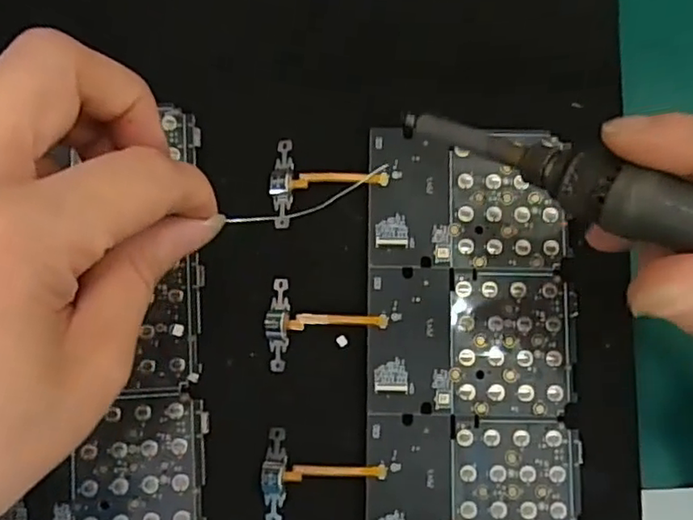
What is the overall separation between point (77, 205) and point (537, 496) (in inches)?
7.44

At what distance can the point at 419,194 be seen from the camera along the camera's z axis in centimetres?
24.3

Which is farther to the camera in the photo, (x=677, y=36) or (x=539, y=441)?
(x=677, y=36)

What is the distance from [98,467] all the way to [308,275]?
0.11 m

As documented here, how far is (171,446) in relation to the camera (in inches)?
9.07

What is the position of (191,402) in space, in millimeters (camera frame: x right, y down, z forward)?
(-59, 54, 233)

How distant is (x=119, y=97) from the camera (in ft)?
0.53

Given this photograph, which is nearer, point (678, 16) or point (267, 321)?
point (267, 321)

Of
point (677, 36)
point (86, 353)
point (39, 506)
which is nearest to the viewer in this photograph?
point (86, 353)

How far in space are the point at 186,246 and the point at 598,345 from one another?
0.528ft

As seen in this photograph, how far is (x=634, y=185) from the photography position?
161 mm

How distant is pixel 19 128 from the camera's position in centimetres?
14.0

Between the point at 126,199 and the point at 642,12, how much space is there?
1.677 feet

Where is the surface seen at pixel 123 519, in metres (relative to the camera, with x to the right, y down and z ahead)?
(-0.083, 0.096, 0.228)

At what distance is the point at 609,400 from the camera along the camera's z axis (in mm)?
239

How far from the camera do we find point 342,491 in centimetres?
23.2

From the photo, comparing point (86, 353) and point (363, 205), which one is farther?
point (363, 205)

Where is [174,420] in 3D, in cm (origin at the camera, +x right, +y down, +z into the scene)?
(-6.4, 6.0, 23.2)

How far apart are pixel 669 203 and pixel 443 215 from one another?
9.6cm

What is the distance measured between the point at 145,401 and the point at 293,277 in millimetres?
72

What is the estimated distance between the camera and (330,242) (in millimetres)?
244

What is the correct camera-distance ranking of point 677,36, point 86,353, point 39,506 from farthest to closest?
point 677,36, point 39,506, point 86,353

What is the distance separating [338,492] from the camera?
23.2 centimetres
